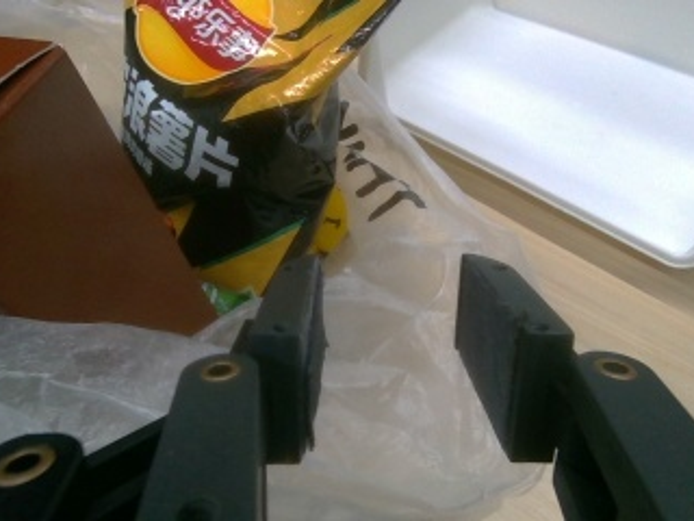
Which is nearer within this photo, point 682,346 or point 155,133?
point 155,133

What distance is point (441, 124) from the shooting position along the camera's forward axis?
34.2 centimetres

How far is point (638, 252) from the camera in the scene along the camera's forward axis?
0.897ft

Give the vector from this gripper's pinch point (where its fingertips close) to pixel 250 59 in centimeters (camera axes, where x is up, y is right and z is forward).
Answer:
(7.5, -4.2, 4.8)

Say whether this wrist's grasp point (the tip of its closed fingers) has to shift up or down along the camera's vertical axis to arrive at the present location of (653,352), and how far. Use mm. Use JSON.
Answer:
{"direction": "down", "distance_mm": 41}

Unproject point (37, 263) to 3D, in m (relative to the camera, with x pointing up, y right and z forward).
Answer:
(-0.001, -0.068, 0.103)

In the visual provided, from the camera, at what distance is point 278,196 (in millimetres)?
182

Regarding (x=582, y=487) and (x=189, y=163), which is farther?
(x=189, y=163)

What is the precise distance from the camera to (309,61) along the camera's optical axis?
0.520ft

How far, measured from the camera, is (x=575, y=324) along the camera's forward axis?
0.251 metres

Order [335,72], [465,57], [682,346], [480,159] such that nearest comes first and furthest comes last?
[335,72]
[682,346]
[480,159]
[465,57]

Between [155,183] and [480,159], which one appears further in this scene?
[480,159]

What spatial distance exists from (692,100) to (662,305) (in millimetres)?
181

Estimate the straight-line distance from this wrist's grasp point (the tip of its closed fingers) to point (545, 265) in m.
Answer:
0.193

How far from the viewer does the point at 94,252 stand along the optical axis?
0.120 metres

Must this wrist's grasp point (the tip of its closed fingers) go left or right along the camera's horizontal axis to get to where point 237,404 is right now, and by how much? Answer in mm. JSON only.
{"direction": "left", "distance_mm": 23}

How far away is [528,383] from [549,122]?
31.1 cm

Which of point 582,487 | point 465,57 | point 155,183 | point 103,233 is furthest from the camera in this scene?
point 465,57

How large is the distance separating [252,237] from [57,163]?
9.5 cm

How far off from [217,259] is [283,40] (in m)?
0.089

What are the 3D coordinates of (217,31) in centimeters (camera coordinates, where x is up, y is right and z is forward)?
(7.9, -4.5, 16.3)

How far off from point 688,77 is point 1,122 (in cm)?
43.2

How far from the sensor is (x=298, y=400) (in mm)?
74

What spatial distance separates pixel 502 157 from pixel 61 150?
0.916ft

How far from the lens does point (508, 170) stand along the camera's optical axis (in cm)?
28.3

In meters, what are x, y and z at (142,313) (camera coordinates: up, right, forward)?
(-0.016, -0.062, 0.142)

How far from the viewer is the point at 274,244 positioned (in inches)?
7.68
